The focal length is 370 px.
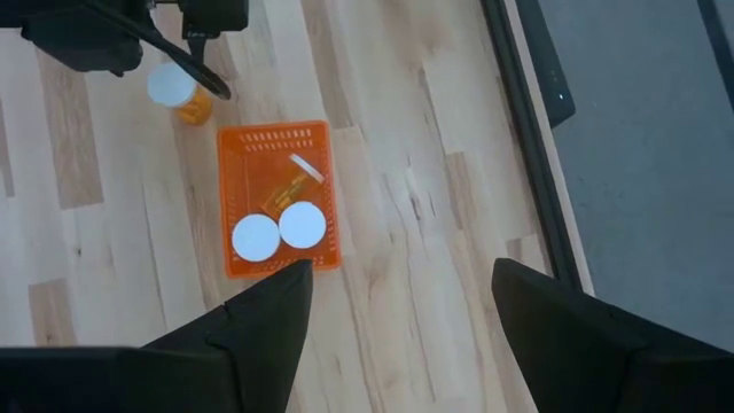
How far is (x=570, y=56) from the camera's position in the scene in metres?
1.395

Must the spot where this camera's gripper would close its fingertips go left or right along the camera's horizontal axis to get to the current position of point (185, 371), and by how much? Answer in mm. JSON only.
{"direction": "left", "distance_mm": 33}

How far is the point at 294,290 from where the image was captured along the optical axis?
0.284 ft

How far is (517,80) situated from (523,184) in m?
0.127

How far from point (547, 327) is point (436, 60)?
44.1 cm

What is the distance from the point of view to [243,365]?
0.204 ft

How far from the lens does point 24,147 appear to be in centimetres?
41.4

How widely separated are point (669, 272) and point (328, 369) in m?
1.461

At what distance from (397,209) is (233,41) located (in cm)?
28.2

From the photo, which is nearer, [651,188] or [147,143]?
[147,143]

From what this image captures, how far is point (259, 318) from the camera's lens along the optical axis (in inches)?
2.72

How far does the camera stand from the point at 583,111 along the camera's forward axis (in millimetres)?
1374

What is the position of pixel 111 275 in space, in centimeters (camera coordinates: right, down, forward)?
(-28.0, 7.4, 40.6)

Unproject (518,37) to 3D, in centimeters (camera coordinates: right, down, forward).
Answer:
(19.2, -21.5, 46.6)

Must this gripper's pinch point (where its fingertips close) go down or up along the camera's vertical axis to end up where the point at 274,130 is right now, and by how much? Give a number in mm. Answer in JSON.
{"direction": "up", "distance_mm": 100}

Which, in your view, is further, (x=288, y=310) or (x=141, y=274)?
(x=141, y=274)

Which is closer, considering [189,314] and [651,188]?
[189,314]

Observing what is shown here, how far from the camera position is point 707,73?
1444 mm

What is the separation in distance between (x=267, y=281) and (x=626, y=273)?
1571 millimetres

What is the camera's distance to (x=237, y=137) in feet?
1.276

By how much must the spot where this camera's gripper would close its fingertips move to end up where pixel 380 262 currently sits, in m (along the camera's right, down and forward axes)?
(0.005, 0.043, 0.322)

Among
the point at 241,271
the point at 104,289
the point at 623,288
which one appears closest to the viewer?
the point at 241,271

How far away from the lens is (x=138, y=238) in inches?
16.25

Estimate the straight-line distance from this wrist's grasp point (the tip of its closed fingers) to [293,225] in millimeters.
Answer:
265

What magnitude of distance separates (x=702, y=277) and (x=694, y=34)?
945 mm

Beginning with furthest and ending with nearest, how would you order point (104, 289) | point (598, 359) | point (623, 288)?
point (623, 288) > point (104, 289) > point (598, 359)

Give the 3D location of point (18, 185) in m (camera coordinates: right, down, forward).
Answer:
(-0.385, -0.026, 0.409)
